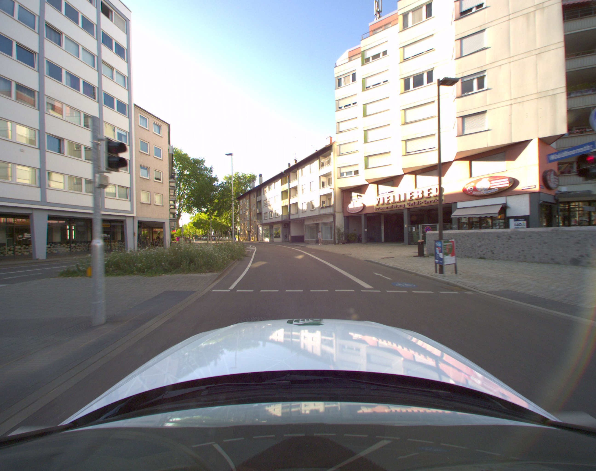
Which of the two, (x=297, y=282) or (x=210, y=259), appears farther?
(x=210, y=259)

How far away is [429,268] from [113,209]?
26.5 meters

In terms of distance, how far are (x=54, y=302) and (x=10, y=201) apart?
16.1 metres

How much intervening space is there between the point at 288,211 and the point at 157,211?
21853 millimetres

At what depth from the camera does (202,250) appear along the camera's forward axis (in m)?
11.4

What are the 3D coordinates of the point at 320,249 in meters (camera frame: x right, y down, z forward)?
(1.90, 1.56, 23.29)

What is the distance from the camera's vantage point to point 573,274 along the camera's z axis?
24.6ft

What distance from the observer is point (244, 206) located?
63538 millimetres

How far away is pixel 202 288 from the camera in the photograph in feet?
23.0

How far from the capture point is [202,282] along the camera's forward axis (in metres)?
7.62

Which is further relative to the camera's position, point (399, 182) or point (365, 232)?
point (365, 232)

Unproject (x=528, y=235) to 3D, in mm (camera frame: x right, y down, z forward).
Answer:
(9466, 69, 9318)

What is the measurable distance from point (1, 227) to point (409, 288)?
29594mm

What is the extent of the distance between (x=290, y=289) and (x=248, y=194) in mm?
54709

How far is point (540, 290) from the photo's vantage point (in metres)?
6.17

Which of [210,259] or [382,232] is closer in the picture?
[210,259]

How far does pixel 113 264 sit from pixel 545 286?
15046 millimetres

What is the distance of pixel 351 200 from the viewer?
28442 mm

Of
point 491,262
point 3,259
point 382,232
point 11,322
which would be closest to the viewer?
point 11,322

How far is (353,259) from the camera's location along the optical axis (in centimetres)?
1494

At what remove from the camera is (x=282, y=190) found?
42.4 meters

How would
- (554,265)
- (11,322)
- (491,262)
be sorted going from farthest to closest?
(491,262) → (554,265) → (11,322)

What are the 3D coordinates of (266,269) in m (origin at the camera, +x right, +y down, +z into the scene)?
(-1.65, 1.63, 10.40)
